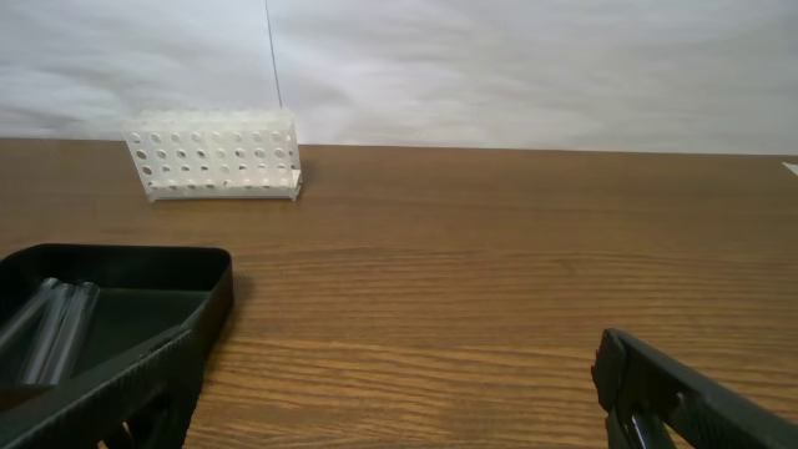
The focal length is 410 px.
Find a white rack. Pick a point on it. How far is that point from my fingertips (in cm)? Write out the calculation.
Where the fingertips would meet: pixel (398, 353), depth: about 9.9 cm
White rack: pixel (220, 154), depth: about 45.4 cm
Ahead = object depth - fingertip depth = 45.4 - 9.9 = 35.5 cm
Right of the fingertips: about -19.8 cm
Down from the fingertips: about -11.4 cm
Total distance = sqrt(ahead^2 + right^2 + down^2) = sqrt(35.5^2 + (-19.8)^2 + (-11.4)^2) = 42.2 cm
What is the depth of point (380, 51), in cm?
55.7
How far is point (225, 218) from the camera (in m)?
0.462
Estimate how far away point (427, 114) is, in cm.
60.4
